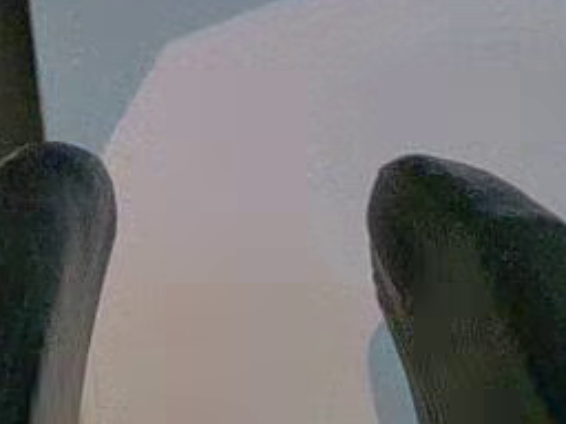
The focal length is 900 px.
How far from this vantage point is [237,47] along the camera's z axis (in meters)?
0.333

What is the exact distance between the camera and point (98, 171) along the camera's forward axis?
9.6 centimetres

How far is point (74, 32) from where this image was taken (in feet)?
1.229

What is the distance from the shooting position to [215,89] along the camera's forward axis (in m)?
0.319

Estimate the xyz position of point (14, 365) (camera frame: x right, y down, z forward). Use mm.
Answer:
(-19, 11, 63)

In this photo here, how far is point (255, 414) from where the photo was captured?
22.3cm

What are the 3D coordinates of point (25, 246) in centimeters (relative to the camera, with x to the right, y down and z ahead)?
(-2.1, 0.3, 7.3)

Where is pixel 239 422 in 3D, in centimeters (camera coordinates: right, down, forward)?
(-1.1, 5.0, 22.2)

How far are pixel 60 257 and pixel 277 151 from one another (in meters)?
0.214

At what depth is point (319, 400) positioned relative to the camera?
22.1 cm

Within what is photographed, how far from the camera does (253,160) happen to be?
0.286m

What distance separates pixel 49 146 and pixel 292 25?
9.82 inches

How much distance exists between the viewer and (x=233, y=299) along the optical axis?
0.249 meters

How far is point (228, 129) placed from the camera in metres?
0.301
